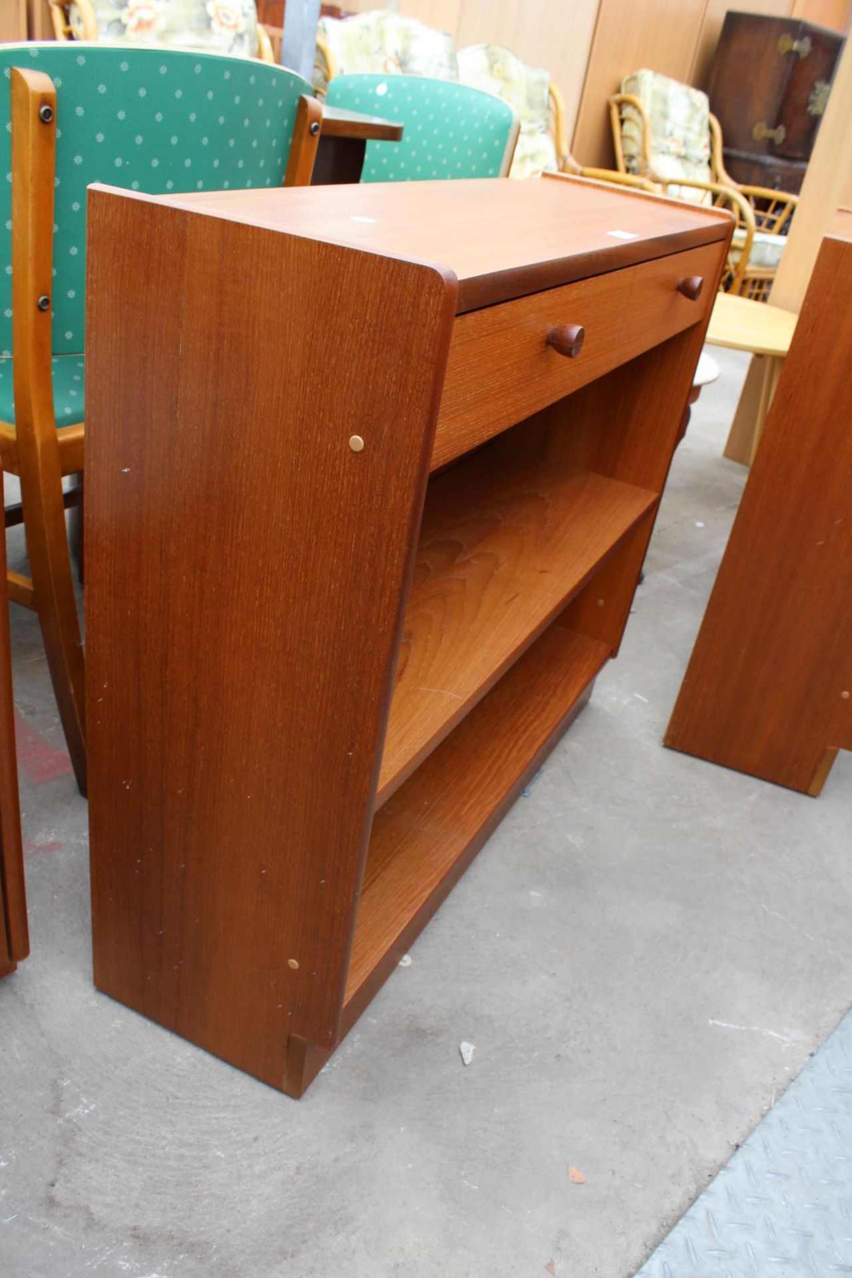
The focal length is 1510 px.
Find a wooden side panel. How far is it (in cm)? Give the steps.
Location: (245, 606)
Endpoints: (226, 1054), (258, 229)
Size in the image = sqrt((258 - 226)^2 + (1054 - 229)^2) = 826 px
Actual size ≈ 68.4 cm
Distance = focal length * actual size / size in the image = 1510 * 68.4 / 826 = 125.0 cm
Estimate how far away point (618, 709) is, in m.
2.211
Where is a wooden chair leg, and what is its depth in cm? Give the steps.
Location: (56, 607)
Endpoints: (38, 469), (82, 794)
Size in the image = sqrt((82 - 38)^2 + (794 - 469)^2) = 328 px
Actual size ≈ 35.9 cm
Distance = focal length * actual size / size in the image = 1510 * 35.9 / 328 = 165.3 cm
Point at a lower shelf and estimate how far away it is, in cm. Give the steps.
Location: (462, 801)
Endpoints: (344, 1020), (574, 637)
Size in the image = sqrt((574 - 344)^2 + (1020 - 637)^2) = 447 px
Actual size ≈ 51.5 cm
Distance = focal length * actual size / size in the image = 1510 * 51.5 / 447 = 174.0 cm
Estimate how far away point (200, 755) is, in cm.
134.3
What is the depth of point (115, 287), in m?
1.195
